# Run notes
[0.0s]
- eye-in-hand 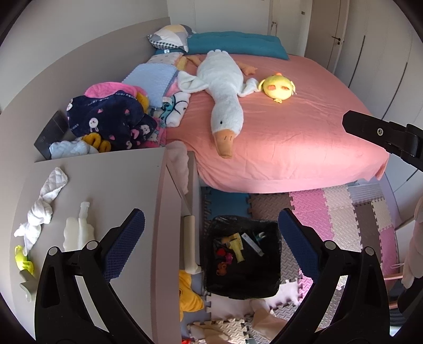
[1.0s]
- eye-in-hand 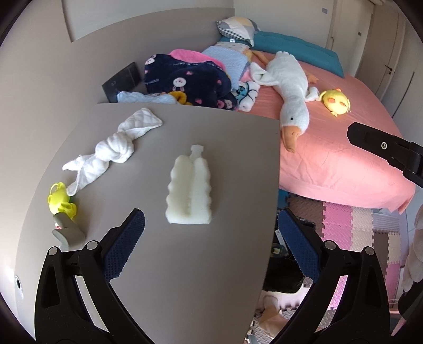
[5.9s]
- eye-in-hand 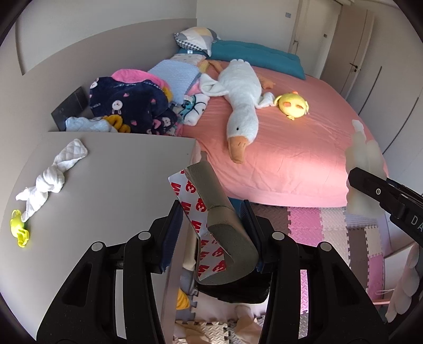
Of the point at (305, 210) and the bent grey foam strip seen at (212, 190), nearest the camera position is the bent grey foam strip seen at (212, 190).
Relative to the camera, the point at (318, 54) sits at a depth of 267.2cm.
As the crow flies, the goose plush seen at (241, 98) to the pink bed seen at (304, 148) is 41.3cm.
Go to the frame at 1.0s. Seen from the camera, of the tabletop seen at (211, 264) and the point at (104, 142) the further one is the point at (104, 142).
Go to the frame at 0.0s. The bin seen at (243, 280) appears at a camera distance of 69.4cm.
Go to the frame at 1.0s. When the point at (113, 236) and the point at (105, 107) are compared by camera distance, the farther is the point at (105, 107).
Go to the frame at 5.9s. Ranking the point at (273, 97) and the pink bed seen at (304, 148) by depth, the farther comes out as the point at (273, 97).
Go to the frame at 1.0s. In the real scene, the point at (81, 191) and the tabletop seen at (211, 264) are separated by 24.1cm, point to point.
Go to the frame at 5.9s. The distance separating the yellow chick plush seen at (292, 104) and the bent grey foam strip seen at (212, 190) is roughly 96.0cm.
